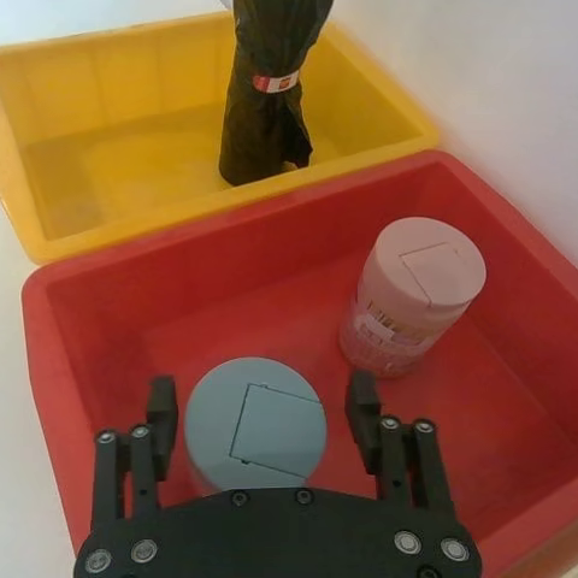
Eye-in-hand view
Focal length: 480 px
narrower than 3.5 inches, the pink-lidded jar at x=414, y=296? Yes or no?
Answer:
Yes.
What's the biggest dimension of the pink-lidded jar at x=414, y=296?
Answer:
Approximately 3.4 inches.
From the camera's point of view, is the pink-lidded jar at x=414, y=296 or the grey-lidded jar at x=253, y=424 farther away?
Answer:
The pink-lidded jar.
